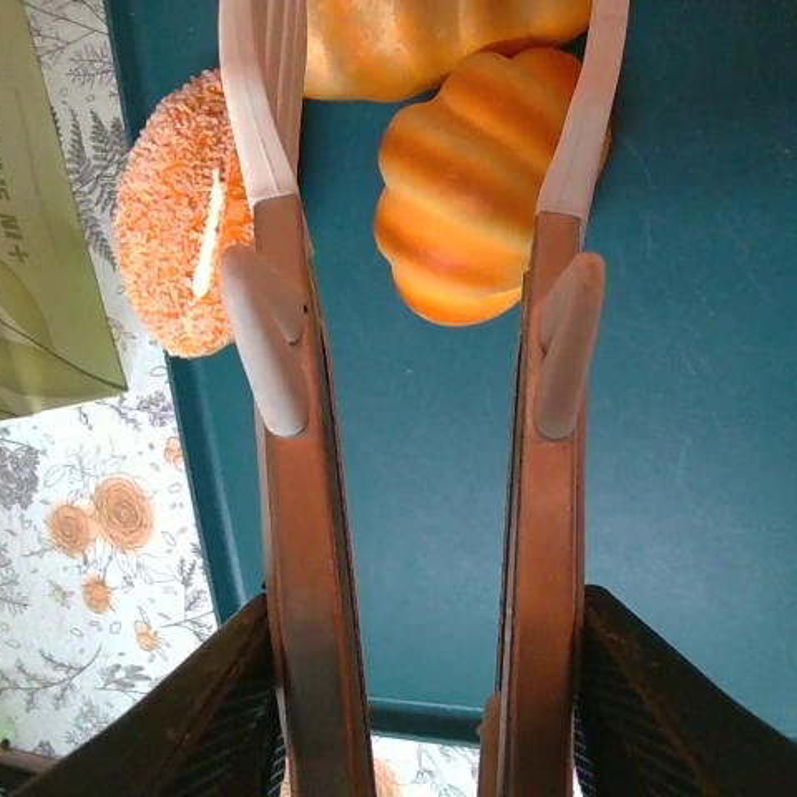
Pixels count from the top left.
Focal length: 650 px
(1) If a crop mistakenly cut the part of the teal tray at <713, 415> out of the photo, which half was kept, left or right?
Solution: left
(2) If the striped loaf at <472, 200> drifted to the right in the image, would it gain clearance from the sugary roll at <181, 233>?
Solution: yes
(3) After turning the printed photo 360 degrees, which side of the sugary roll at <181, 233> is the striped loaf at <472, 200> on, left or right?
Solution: right
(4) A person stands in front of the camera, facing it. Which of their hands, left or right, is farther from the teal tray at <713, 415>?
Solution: right
